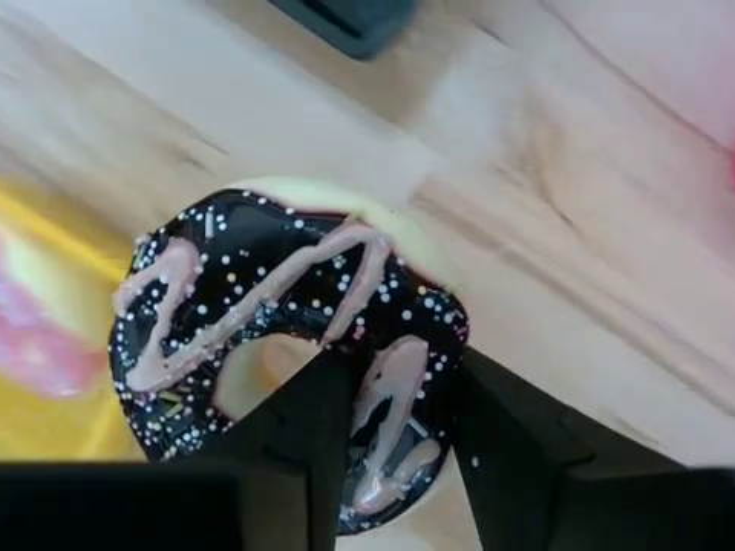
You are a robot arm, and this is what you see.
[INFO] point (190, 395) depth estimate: 0.10 m
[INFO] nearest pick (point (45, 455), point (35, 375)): Point (35, 375)
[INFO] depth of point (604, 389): 0.18 m
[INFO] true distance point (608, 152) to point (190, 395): 0.16 m
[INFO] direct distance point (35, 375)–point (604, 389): 0.20 m
